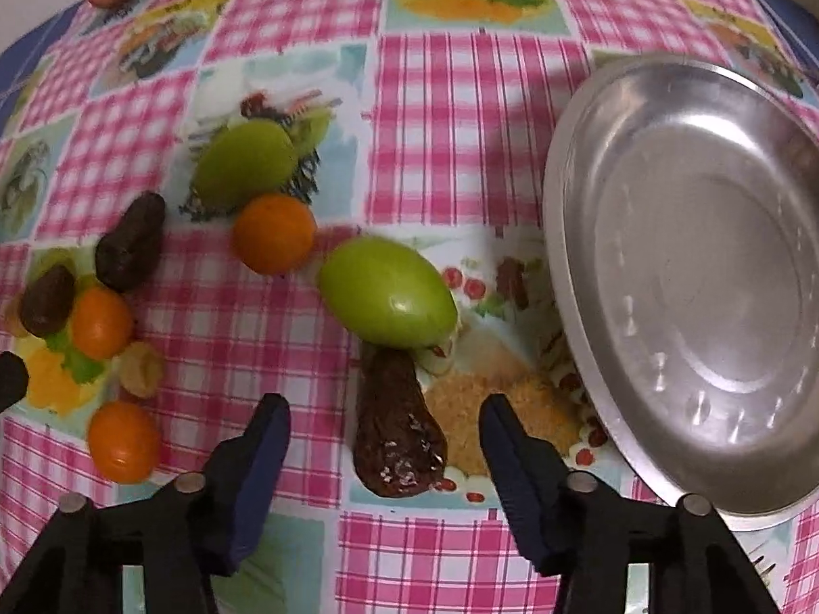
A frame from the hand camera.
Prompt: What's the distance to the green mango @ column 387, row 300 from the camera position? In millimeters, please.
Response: approximately 145 millimeters

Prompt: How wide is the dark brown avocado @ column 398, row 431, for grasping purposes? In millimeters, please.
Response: approximately 31 millimeters

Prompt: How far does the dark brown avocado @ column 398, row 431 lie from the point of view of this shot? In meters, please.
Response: approximately 0.139 meters

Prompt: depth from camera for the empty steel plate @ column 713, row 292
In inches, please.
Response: approximately 6.1 inches

